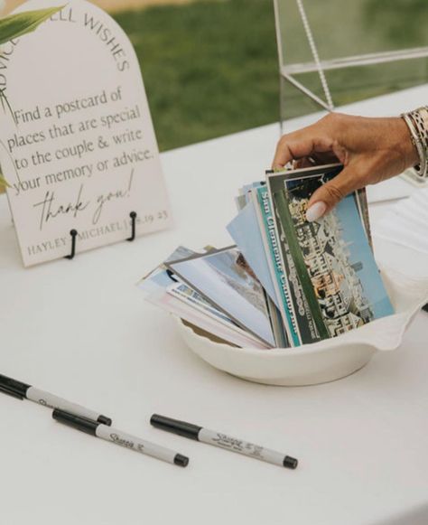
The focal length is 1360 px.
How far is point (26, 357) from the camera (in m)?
1.106
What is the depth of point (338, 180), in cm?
106.5
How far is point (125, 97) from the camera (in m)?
1.266
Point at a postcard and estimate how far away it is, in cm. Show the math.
Location: (330, 257)
Endpoints: (295, 179), (360, 325)
Size in pixels = √((360 − 295)² + (325 − 179)²) = 160 px
Actual size ≈ 12.5 cm
Depth = focal length × actual size / size in pixels = 1360 × 12.5 / 160 = 106.2 cm
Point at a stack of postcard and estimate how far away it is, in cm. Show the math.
Location: (278, 269)
Endpoints: (148, 300), (370, 246)
Size in pixels = √((370 − 148)² + (300 − 246)²) = 228 px
Actual size ≈ 17.9 cm
Depth = focal length × actual size / size in pixels = 1360 × 17.9 / 228 = 106.8 cm
